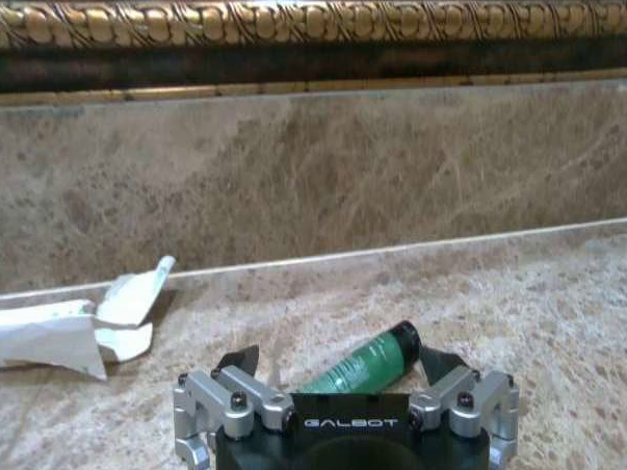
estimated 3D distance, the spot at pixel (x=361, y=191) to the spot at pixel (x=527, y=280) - 6.7 inches
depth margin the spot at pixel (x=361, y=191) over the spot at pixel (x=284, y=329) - 2.3 inches
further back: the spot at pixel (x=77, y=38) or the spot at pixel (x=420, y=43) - The spot at pixel (x=420, y=43)
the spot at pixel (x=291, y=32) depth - 10.5 inches
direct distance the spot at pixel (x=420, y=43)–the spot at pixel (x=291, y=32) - 4.4 inches
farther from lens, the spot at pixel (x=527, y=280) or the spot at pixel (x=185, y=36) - The spot at pixel (x=527, y=280)
